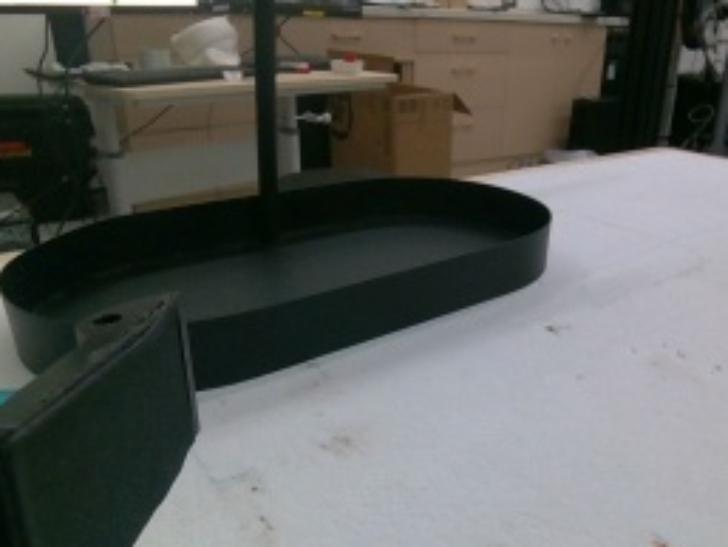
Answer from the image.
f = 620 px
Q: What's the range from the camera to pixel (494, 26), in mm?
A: 3151
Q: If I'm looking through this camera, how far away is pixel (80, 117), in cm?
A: 266.9
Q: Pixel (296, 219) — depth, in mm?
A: 418
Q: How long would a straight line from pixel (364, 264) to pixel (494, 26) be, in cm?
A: 313.2
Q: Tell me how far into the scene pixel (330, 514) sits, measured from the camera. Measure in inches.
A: 7.3
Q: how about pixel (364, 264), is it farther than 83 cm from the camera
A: no
